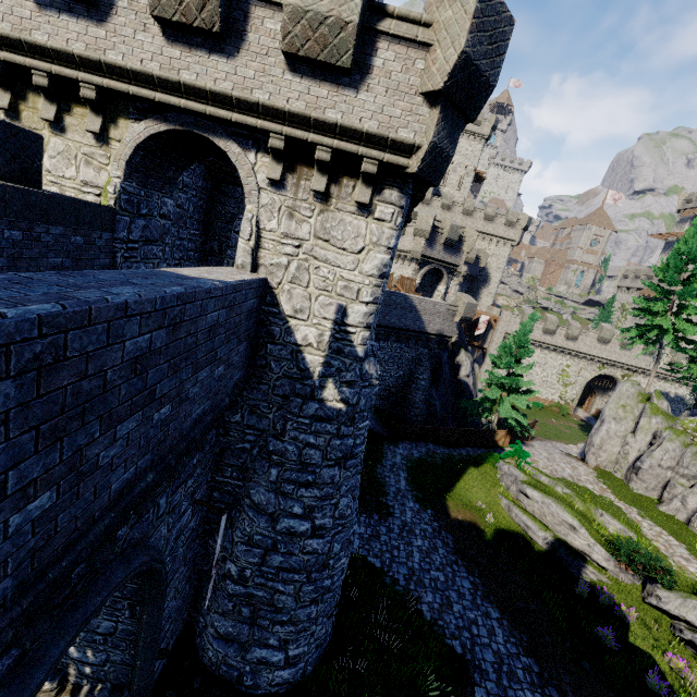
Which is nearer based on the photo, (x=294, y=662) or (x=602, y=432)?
(x=294, y=662)

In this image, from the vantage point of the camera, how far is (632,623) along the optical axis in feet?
47.0

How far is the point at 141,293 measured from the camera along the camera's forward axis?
11.9 feet

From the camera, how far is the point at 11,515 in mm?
2662

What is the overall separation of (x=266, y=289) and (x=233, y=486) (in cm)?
554

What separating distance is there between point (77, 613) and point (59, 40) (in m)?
10.0

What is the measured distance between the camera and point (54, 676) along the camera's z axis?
8.04 m

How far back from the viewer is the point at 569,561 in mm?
16531

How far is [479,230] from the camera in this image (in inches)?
1885

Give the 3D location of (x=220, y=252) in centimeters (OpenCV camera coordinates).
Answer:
(-588, -443, 1602)

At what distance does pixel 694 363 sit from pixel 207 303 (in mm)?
38567

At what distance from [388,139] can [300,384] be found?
5811mm

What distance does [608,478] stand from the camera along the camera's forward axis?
75.3 ft

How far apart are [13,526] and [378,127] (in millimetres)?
7880

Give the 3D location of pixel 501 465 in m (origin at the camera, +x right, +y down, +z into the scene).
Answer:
(9.53, 7.29, 21.70)

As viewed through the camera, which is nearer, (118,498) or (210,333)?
(118,498)

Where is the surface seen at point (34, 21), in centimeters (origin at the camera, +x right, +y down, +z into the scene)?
(-614, -639, 681)

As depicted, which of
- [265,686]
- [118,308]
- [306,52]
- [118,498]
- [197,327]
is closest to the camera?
[118,308]

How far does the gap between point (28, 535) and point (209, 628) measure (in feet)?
32.2

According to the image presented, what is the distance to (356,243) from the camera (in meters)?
7.98

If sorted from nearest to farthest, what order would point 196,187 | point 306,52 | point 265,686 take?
1. point 306,52
2. point 265,686
3. point 196,187

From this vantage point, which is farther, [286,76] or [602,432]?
[602,432]

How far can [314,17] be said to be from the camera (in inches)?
244
